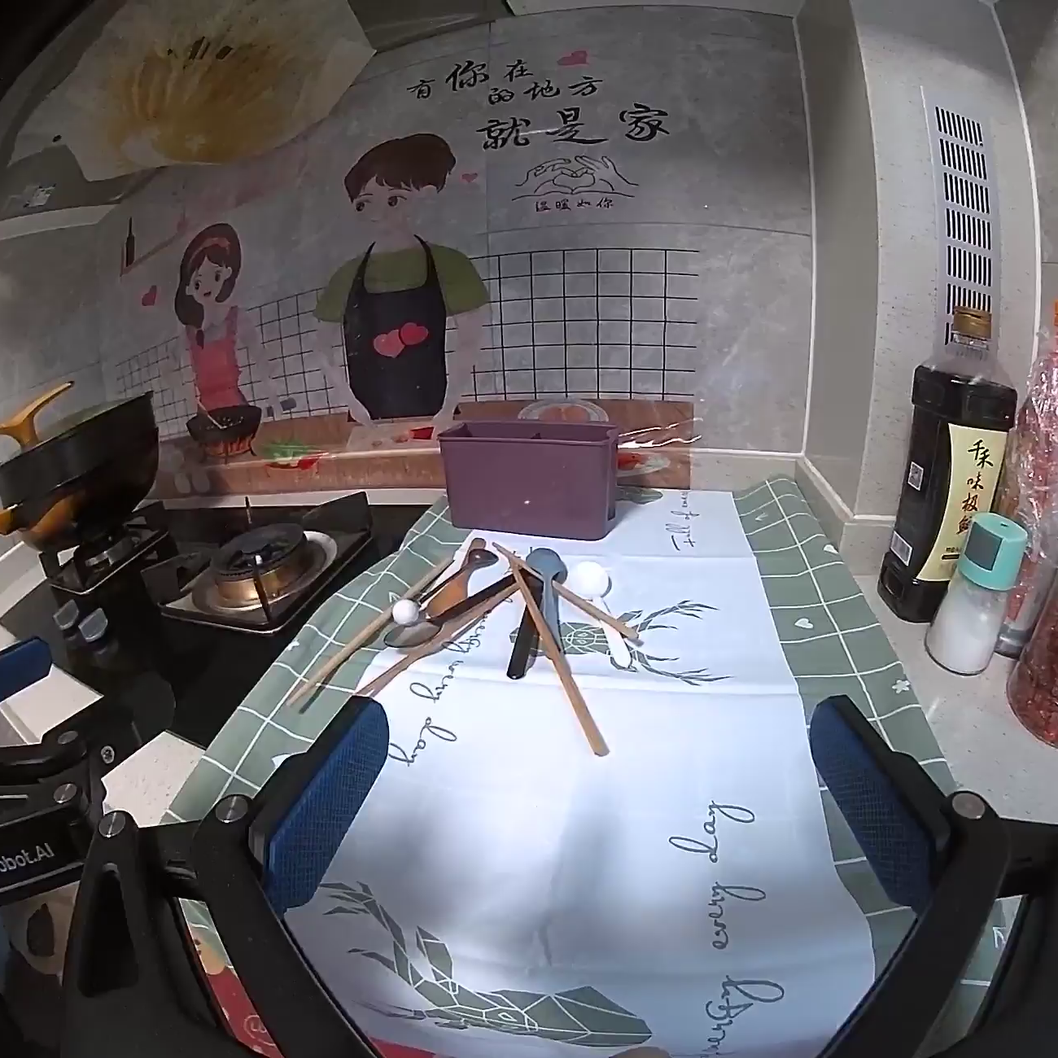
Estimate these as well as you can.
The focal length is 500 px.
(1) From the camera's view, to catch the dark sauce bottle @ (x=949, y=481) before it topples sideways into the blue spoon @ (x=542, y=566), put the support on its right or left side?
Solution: left
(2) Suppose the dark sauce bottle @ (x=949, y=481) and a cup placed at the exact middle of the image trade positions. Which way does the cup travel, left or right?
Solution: right
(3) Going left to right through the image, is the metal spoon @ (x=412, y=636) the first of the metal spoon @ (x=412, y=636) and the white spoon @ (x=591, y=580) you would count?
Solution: yes
